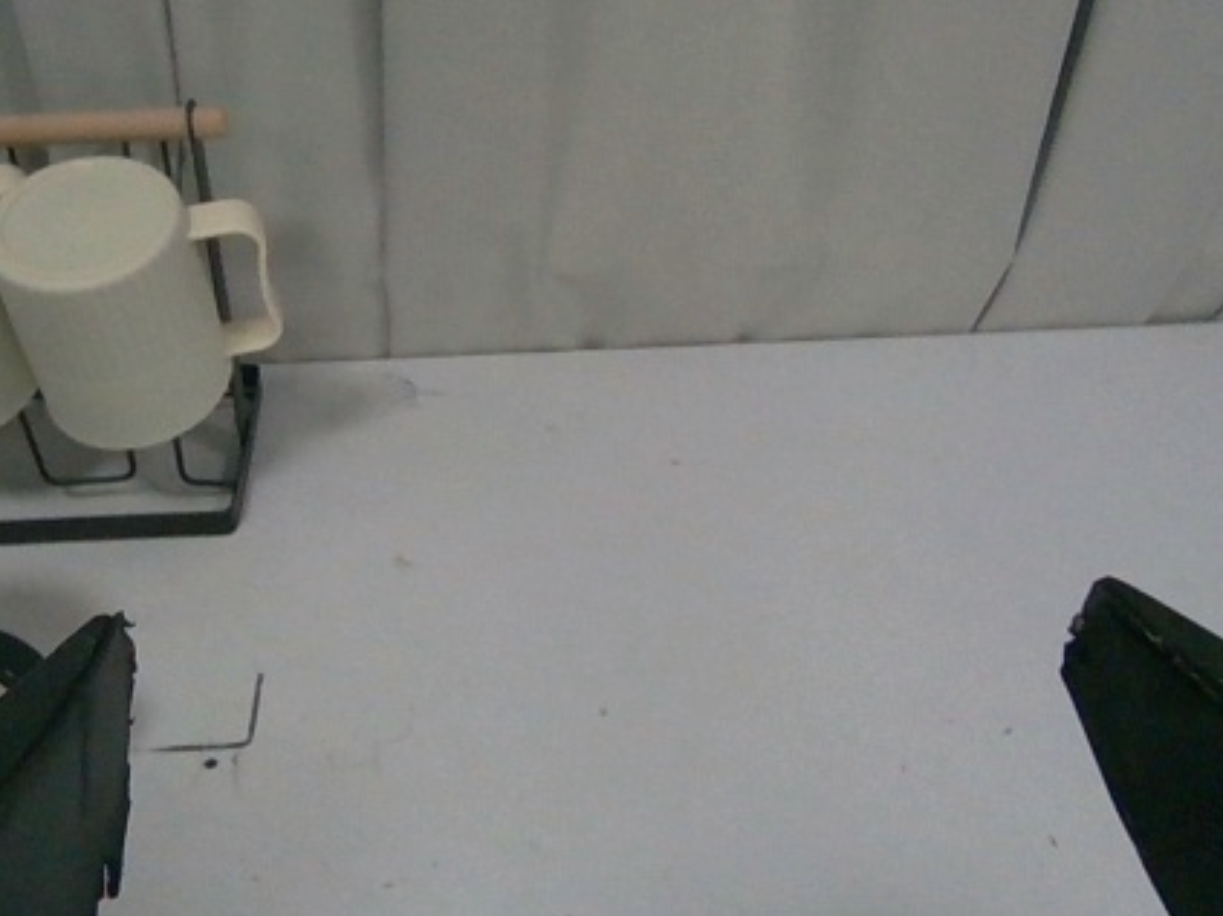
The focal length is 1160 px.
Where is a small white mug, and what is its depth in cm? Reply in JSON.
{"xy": [91, 247], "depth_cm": 42.4}
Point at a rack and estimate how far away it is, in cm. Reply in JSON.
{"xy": [212, 495], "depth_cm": 54.2}
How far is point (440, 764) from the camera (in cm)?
41.0
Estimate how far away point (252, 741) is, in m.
0.420
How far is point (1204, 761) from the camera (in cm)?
8.3
